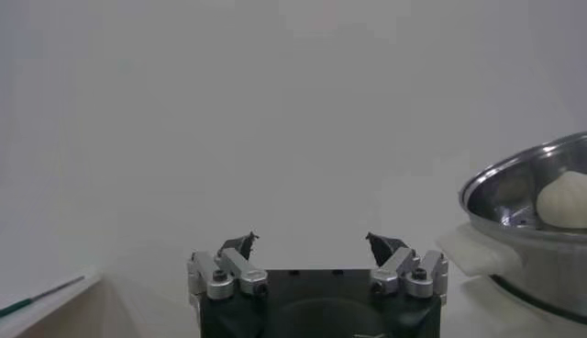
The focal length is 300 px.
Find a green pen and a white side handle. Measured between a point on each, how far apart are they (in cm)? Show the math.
Green pen: pixel (21, 304), depth ≈ 60.9 cm
White side handle: pixel (481, 256), depth ≈ 27.1 cm
Offset in the image plane ≈ 75.0 cm
Depth offset = 60.9 − 27.1 = 33.8 cm
Distance = √(offset in the image plane² + depth offset²) = √(75.0² + 33.8²) = 82.3 cm
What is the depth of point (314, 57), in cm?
57.7
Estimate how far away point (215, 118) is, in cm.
59.3
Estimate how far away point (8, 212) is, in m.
0.609
